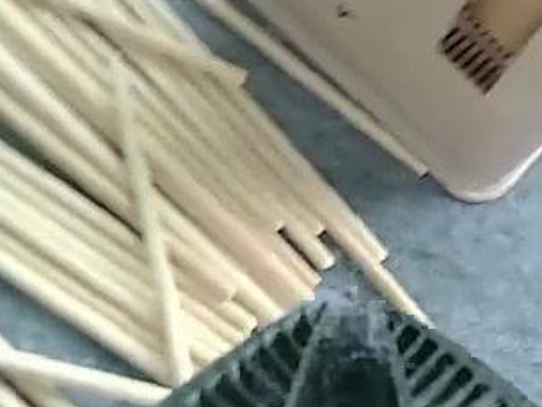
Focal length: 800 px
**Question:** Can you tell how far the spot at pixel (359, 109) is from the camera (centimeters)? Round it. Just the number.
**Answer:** 30

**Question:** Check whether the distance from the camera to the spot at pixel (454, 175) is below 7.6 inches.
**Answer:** nope

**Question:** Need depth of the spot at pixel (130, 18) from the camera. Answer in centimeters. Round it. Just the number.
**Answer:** 29

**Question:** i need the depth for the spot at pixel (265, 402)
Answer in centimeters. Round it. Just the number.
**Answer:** 11

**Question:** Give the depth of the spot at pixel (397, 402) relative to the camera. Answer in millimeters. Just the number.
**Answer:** 104

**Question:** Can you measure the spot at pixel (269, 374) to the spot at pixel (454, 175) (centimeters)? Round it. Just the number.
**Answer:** 19

